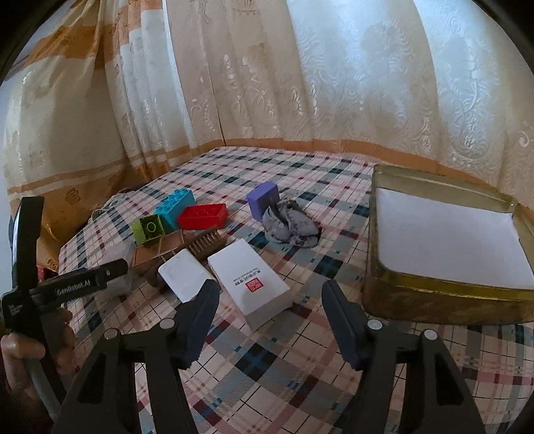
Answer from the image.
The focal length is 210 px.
On the image's horizontal axis, does the gold tin at (392, 294) fall left or right of the blue block at (171, 207)?

right

To bring the white box at (260, 294) to the blue block at (171, 207), is the motion to the right or to the left in the image?

left

Getting the gold tin at (392, 294) to the red block at (195, 216) means moving it which way on screen, right or left?

left

Using the wrist camera's axes, express the position of the green block at (147, 228) relative to the gold tin at (392, 294) as left/right, up/down and forward/back distances. Measure in cm.

23.9 left, 4.7 up and 11.0 forward

Seen from the camera, does the blue block at (171, 207) appear closer or farther than the white box at (260, 294)?

farther

With respect to the camera, is the white box at (260, 294) moved farther or closer when it's brought to the red block at (195, 216)?

farther

